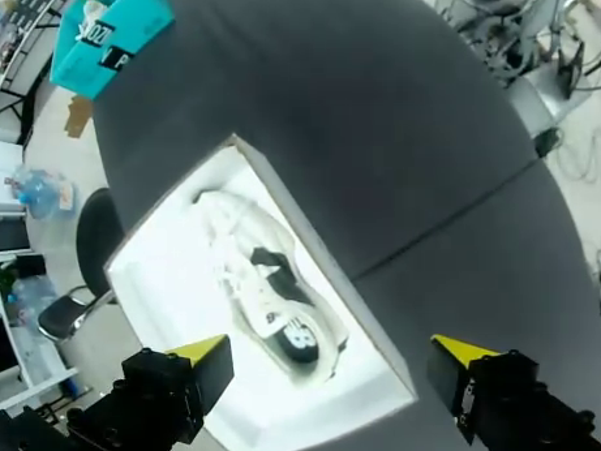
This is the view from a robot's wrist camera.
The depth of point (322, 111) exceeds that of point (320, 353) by 87 millimeters.
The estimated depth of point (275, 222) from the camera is 377 millimeters.
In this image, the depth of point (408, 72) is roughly 355 millimeters.
